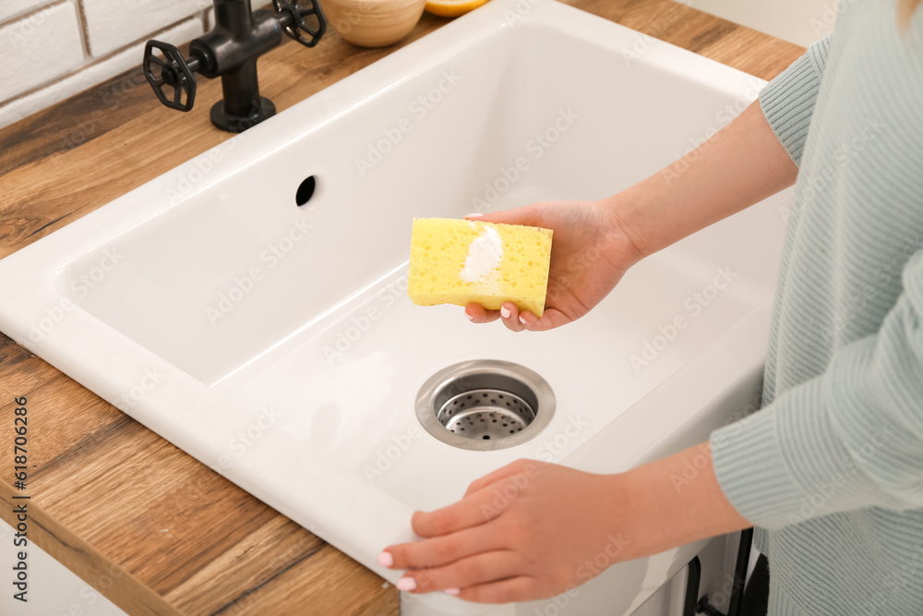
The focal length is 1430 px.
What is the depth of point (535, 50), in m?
1.34
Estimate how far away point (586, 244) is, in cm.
108.7
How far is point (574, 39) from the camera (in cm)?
131.3
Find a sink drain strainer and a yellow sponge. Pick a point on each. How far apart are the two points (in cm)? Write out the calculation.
Sink drain strainer: at (485, 404), depth ~ 122.3 cm
Yellow sponge: at (479, 264), depth ~ 104.0 cm
Offset in the image plane ~ 11.5 cm
Depth offset = 122.3 - 104.0 = 18.3 cm
Straight-line distance = sqrt(offset in the image plane**2 + depth offset**2) = sqrt(11.5**2 + 18.3**2) = 21.6 cm
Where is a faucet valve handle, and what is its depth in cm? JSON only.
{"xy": [171, 75], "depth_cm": 110.0}
